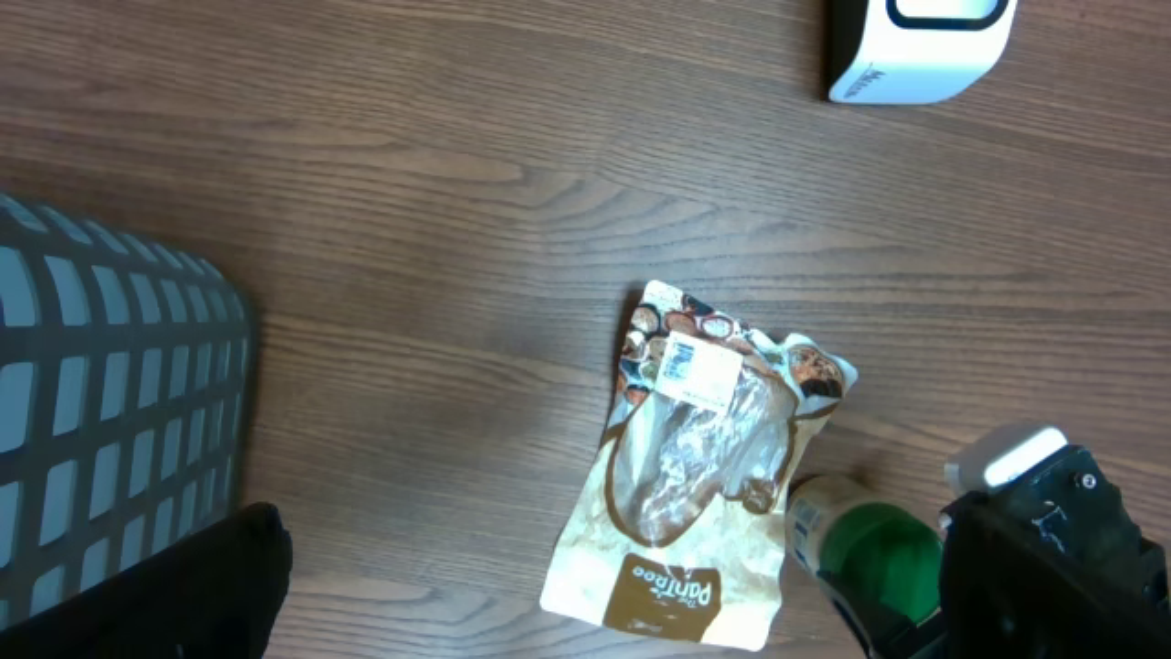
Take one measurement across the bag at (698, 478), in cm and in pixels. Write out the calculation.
Actual size ≈ 12.8 cm
Edges: (602, 446), (783, 506)
Size in pixels = sqrt((783 - 602)^2 + (506 - 446)^2) = 191 px
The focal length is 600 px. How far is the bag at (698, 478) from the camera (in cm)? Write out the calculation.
Depth = focal length * actual size / size in pixels = 600 * 12.8 / 191 = 40.2 cm
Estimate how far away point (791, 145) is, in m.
0.400
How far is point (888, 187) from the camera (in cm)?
40.6
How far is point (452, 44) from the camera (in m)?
0.380
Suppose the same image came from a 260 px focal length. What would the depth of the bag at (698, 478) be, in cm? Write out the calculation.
Depth = focal length * actual size / size in pixels = 260 * 12.8 / 191 = 17.4 cm
